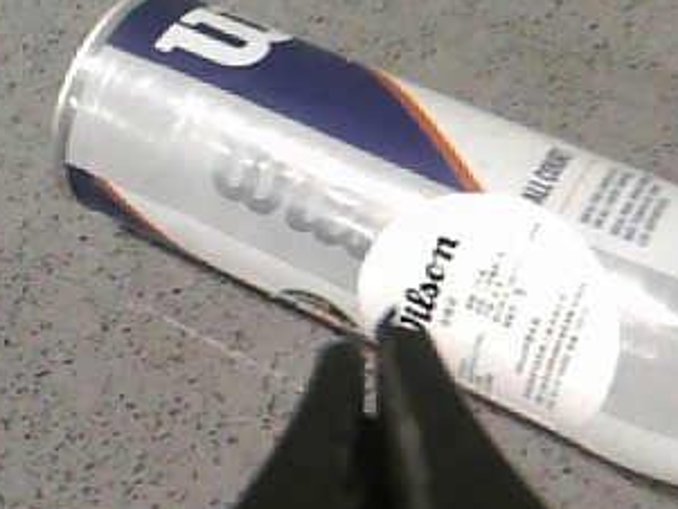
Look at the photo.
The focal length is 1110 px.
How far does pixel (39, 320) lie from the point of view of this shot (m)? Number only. 0.364
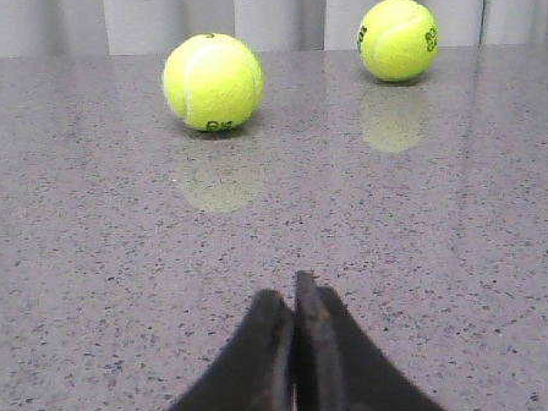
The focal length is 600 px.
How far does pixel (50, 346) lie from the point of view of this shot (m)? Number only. 0.233
